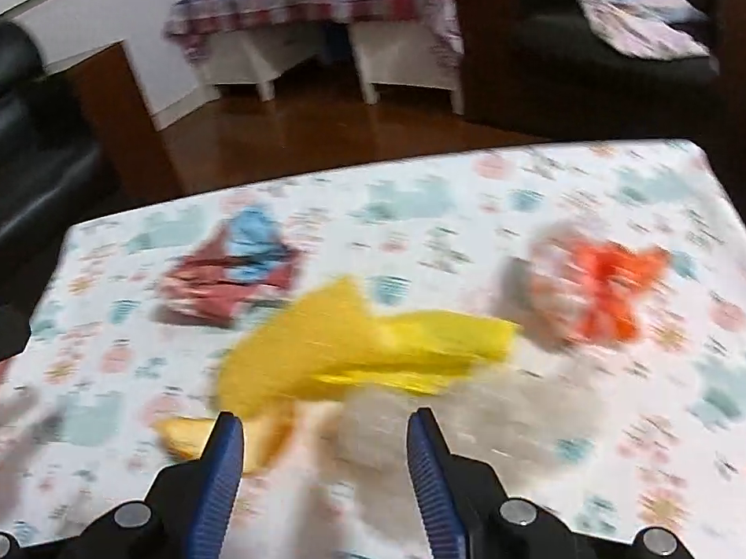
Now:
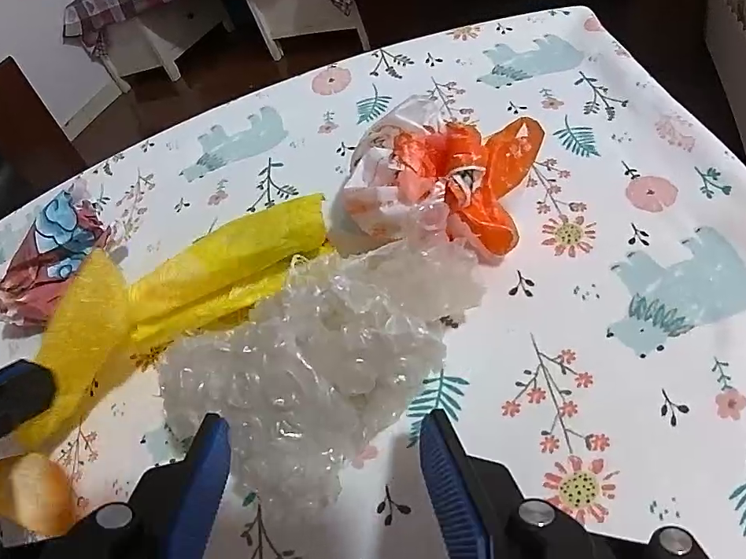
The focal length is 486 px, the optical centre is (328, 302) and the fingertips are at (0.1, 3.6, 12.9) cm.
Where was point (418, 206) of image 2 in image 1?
[587, 300]
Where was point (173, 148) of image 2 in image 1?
[344, 189]
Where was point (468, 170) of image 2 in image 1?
[620, 279]
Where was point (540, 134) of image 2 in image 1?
[664, 259]
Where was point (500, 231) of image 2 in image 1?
[629, 326]
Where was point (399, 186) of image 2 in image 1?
[575, 282]
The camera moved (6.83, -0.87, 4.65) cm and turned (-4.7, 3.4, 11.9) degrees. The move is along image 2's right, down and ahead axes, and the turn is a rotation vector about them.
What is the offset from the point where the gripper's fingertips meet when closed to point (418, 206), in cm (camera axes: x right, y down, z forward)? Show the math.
In image 1: (587, 300)
Lens distortion: too large to triangulate
Depth ≈ 14.9 cm
Right of the camera = (x − centre x) × depth ÷ focal length = (418 − 328) × 14.9 ÷ 486 = 2.8 cm
Down from the camera = (y − centre y) × depth ÷ focal length = (206 − 302) × 14.9 ÷ 486 = -2.9 cm
From the fingertips = (right, down, depth) − fingertips = (2.8, -2.9, 14.9) − (0.1, 3.6, 12.9) = (2.7, -6.5, 2.0) cm
Between the fingers? no
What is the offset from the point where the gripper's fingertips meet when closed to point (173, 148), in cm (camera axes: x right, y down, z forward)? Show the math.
In image 1: (344, 189)
Lens distortion: too large to triangulate
Depth ≈ 27.7 cm
Right of the camera ≈ -9.5 cm
Down from the camera ≈ -9.5 cm
From the fingertips = (right, down, depth) − fingertips = (-9.5, -9.5, 27.7) − (0.1, 3.6, 12.9) = (-9.6, -13.1, 14.8) cm
Between the fingers? no
